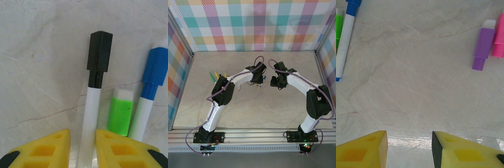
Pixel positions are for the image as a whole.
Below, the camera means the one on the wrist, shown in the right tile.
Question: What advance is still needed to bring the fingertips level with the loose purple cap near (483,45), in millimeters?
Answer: I'd say 61 mm.

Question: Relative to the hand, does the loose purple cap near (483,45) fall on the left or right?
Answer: Easy: right.

